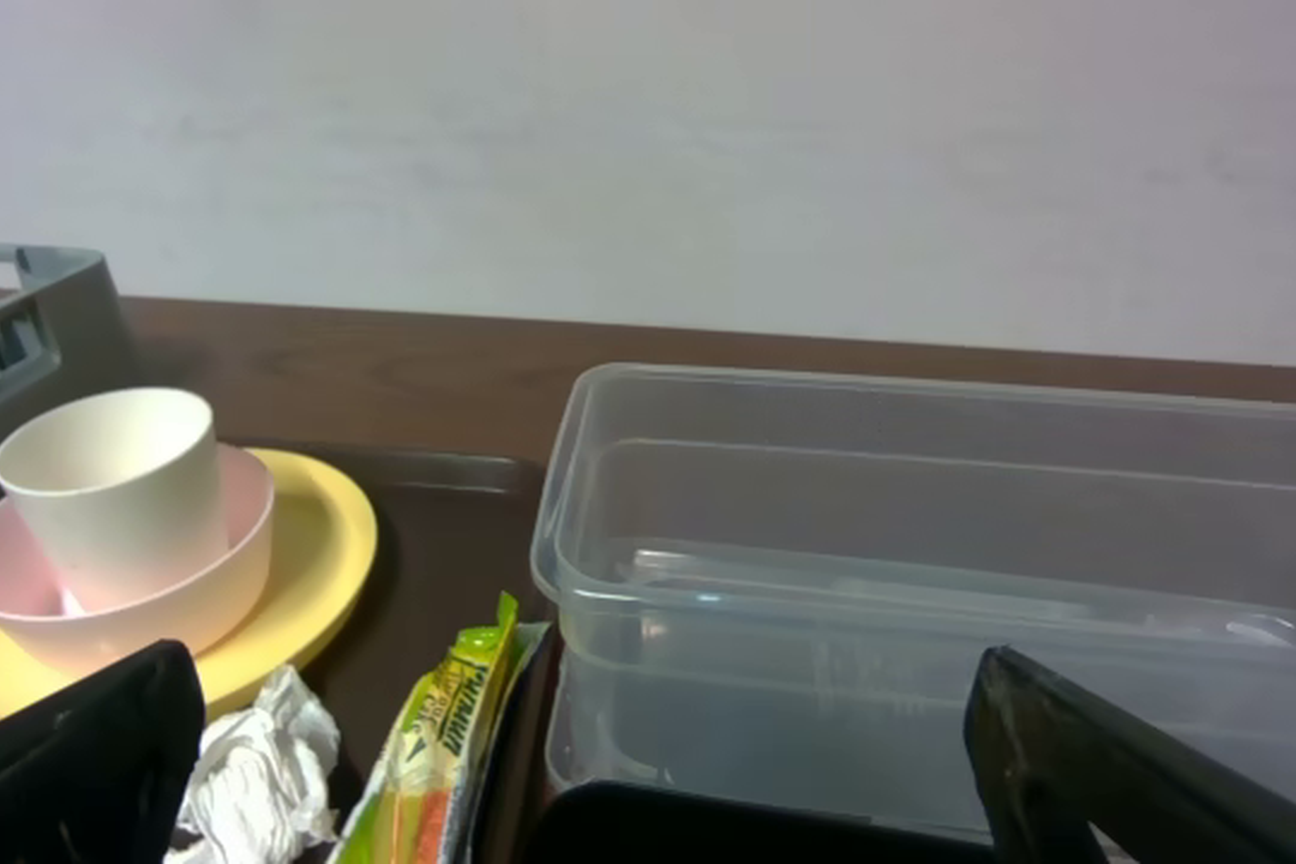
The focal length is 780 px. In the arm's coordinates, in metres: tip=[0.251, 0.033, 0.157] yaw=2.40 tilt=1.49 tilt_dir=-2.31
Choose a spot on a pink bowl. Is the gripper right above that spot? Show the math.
Pink bowl: at (78, 639)
Spot straight below the gripper: below the picture
Gap right in the picture ≈ -0.189 m
Gap up in the picture ≈ 0.146 m
Picture right, in the arm's axes = (cos(yaw), sin(yaw)) = (cos(2.40), sin(2.40)) = (-0.737, 0.675)
Picture up, in the arm's axes = (-sin(yaw), cos(yaw)) = (-0.675, -0.737)
Move = gap right × picture right + gap up × picture up = -0.189 × (-0.737, 0.675) + 0.146 × (-0.675, -0.737) = (0.041, -0.235) m
Goal = tip + move = (0.251, 0.033) + (0.041, -0.235) = (0.292, -0.202) m
Distance to move = √(0.041² + (-0.235)²) = 0.239 m
Lined up (within 0.02 m)? 0.239 ≥ 0.02, so no
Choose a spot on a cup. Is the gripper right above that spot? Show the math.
Cup: at (152, 481)
Spot straight below the gripper: below the picture
Gap right in the picture ≈ -0.152 m
Gap up in the picture ≈ 0.163 m
Picture right, in the arm's axes = (cos(yaw), sin(yaw)) = (cos(2.40), sin(2.40)) = (-0.737, 0.675)
Picture up, in the arm's axes = (-sin(yaw), cos(yaw)) = (-0.675, -0.737)
Move = gap right × picture right + gap up × picture up = -0.152 × (-0.737, 0.675) + 0.163 × (-0.675, -0.737) = (0.002, -0.223) m
Goal = tip + move = (0.251, 0.033) + (0.002, -0.223) = (0.253, -0.190) m
Distance to move = √(0.002² + (-0.223)²) = 0.223 m
Lined up (within 0.02 m)? 0.223 ≥ 0.02, so no
